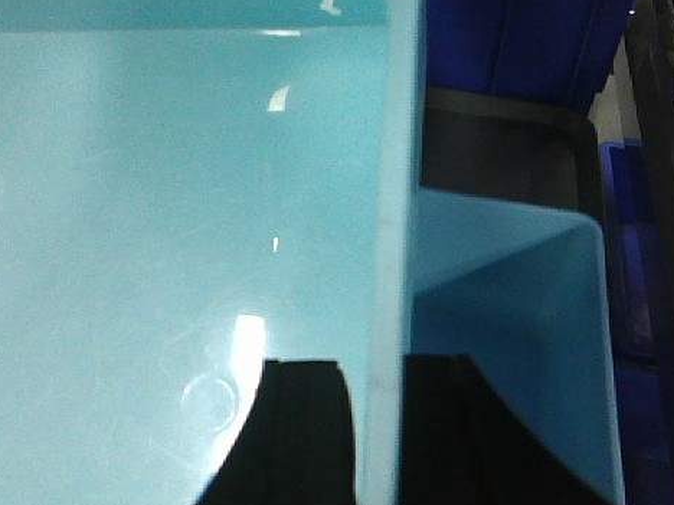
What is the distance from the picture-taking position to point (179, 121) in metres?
0.209

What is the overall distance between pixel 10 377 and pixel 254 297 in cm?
7.0

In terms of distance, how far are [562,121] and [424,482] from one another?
58.0 cm

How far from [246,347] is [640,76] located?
61.5 cm

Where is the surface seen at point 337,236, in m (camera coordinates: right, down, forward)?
(0.000, -0.005, 0.202)

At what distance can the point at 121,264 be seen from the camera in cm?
20.0

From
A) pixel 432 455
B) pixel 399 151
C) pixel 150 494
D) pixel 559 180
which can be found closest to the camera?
pixel 432 455

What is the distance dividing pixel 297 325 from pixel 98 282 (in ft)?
0.190

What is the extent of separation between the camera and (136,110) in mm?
214

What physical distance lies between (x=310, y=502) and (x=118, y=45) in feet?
0.594

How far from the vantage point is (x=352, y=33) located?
21.1cm

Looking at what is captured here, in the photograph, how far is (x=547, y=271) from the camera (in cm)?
44.8

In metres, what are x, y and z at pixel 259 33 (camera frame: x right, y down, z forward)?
(-0.023, -0.067, 0.215)

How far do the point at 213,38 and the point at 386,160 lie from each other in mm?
118

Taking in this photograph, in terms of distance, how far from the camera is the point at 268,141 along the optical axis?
207mm

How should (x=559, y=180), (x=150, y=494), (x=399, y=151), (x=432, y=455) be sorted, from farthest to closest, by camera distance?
1. (x=559, y=180)
2. (x=150, y=494)
3. (x=399, y=151)
4. (x=432, y=455)

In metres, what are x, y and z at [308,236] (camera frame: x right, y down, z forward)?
(-0.008, -0.005, 0.201)

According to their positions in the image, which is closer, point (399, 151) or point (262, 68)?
point (399, 151)

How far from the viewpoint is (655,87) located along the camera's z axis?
663mm

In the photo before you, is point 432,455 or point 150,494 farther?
point 150,494

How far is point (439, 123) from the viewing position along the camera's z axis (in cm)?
67.3

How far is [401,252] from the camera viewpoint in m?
0.118

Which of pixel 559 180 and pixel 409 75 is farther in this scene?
pixel 559 180
